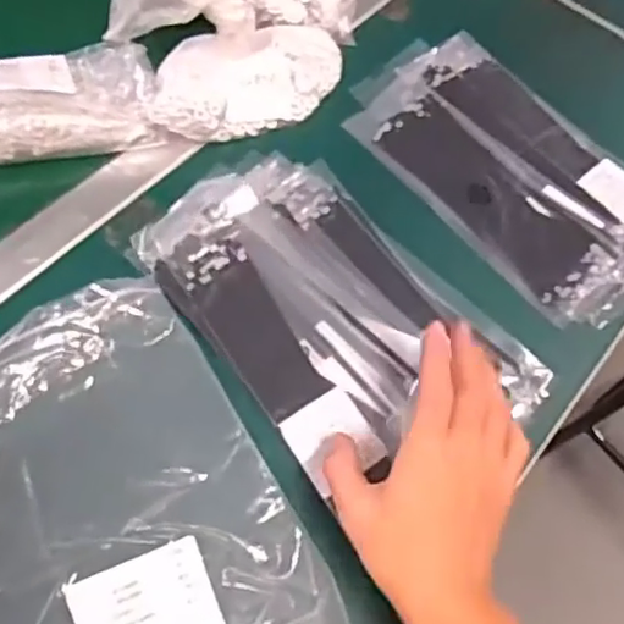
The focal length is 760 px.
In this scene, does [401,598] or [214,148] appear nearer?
[401,598]

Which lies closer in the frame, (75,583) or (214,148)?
(75,583)

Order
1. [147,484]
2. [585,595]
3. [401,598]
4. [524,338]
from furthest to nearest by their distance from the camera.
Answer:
[585,595], [524,338], [147,484], [401,598]

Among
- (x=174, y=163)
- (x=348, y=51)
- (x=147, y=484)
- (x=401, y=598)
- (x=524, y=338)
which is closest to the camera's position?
(x=401, y=598)

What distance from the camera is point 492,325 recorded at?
0.551m

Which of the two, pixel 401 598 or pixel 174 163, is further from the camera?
pixel 174 163

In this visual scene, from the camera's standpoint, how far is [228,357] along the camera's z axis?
0.524 meters

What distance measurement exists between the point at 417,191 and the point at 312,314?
0.511 ft

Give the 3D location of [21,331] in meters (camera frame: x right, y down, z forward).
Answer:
(-0.192, 0.013, 0.492)

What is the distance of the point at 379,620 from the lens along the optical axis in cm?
45.7

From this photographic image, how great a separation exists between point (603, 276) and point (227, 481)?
12.71 inches

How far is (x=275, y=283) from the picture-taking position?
1.778ft

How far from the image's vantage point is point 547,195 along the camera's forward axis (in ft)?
2.029

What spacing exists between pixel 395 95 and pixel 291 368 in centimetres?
28.0

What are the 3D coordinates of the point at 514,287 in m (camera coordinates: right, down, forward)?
(0.152, -0.019, 0.580)

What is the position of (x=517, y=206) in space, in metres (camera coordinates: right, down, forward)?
(0.165, -0.085, 0.615)

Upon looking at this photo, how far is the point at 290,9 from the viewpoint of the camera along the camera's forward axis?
2.171ft

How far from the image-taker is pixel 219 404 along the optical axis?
0.508 meters

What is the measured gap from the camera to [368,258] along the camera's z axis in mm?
559

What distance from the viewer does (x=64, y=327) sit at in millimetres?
494

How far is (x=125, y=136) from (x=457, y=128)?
27.9 cm

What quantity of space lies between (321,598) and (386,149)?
35.8cm

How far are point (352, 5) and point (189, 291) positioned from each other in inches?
13.17
